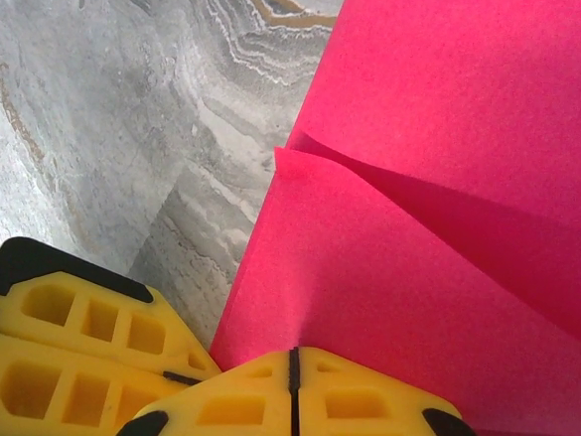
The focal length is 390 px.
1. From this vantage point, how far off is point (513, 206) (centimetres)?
Depth: 6.3 centimetres.
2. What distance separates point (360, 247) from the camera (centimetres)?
Looks like 8.0 centimetres.
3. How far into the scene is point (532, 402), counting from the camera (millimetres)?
About 64 millimetres.
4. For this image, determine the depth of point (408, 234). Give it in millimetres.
It's about 73 millimetres away.
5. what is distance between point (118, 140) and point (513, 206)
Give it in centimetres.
The distance is about 12.0 centimetres.
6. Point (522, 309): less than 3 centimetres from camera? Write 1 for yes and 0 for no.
0
